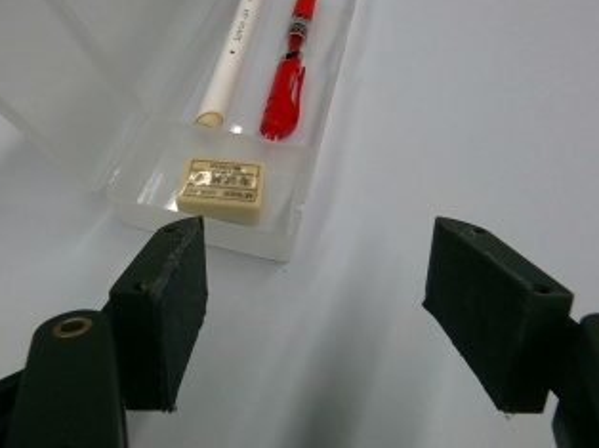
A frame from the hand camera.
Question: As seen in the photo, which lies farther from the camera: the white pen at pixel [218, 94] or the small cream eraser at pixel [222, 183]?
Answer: the white pen

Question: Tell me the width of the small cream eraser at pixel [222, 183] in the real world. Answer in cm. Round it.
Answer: 3 centimetres

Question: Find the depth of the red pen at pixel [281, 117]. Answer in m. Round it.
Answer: 0.19 metres

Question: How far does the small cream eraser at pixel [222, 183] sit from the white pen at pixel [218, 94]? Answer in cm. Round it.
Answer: 5 centimetres

